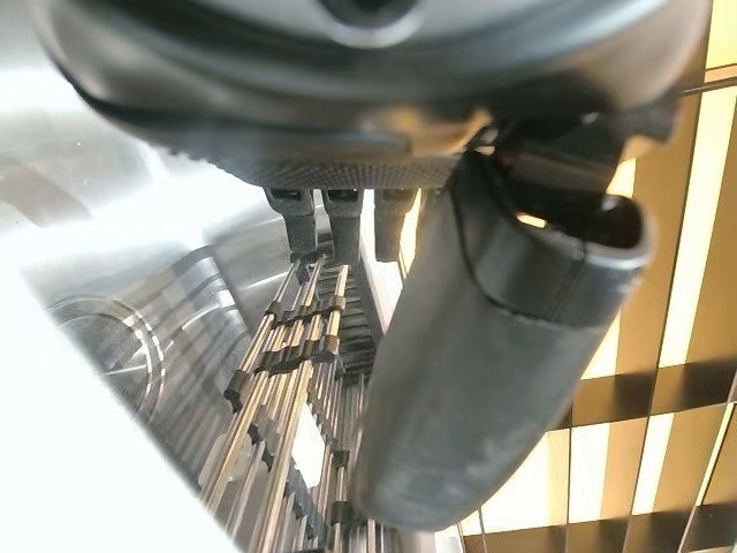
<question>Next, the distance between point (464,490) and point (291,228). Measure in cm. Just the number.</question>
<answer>9.8</answer>
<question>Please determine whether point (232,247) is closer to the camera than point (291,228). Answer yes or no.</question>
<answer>no</answer>
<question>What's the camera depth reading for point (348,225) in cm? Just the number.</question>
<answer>15.1</answer>
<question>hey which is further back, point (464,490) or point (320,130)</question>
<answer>point (464,490)</answer>
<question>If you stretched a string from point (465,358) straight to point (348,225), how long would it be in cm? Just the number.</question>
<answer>10.1</answer>
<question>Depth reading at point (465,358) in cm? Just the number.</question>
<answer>6.3</answer>
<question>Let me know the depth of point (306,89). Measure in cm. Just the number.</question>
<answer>4.8</answer>
